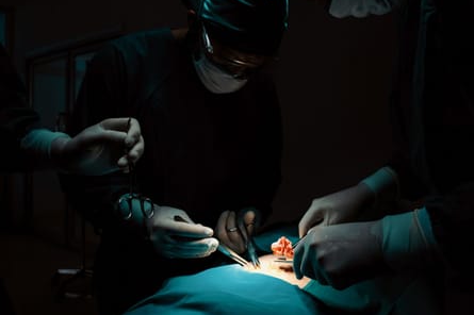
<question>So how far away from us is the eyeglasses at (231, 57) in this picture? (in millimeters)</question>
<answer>The eyeglasses at (231, 57) sits about 1117 millimeters away.</answer>
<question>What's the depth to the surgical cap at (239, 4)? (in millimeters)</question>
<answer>1081 millimeters from the camera.</answer>
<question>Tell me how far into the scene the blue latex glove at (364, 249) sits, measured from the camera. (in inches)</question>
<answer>About 33.1 inches from the camera.</answer>
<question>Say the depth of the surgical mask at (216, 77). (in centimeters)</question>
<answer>I'd estimate 119.4 centimeters.</answer>
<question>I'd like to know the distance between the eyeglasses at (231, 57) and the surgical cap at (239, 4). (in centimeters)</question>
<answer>Estimated: 10.4 centimeters.</answer>
